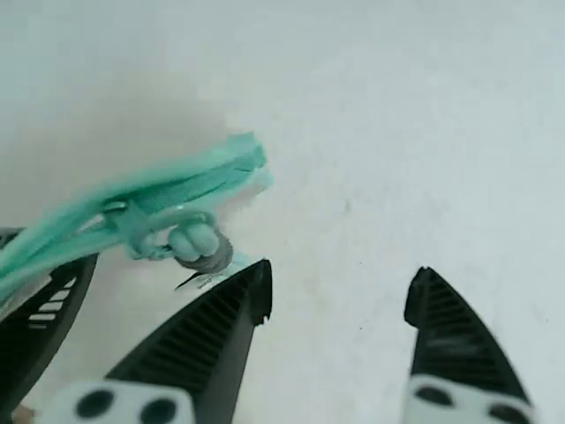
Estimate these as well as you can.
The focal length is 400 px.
What is the distance between the camera and point (269, 21) in m? Answer in JSON. -> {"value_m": 0.375}
Based on this photo, what's the distance between point (150, 118) and point (334, 359) in m? Answer in JSON. -> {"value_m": 0.255}
Guess how far point (452, 200) is from the lens. Use m. Answer in JSON. -> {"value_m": 0.328}
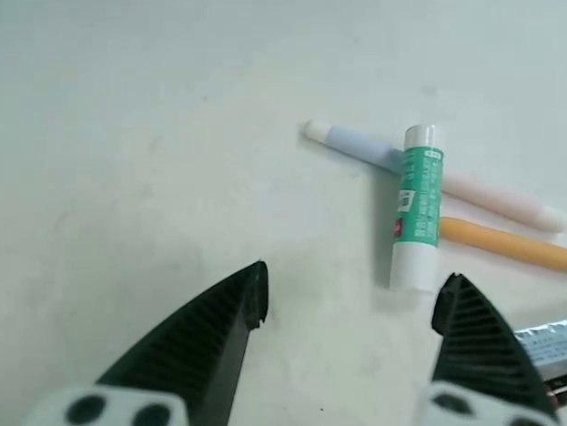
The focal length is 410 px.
What is the distance between the camera and the pastel pen at (354, 148) in m? Answer in JSON. -> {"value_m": 0.234}
Based on this photo, what's the distance between the yellow pen at (509, 244) and the pastel pen at (354, 148) in m? Answer in JSON. -> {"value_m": 0.094}
Guess how far the yellow pen at (509, 244) is from the lens. Use m. Answer in JSON. -> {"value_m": 0.205}
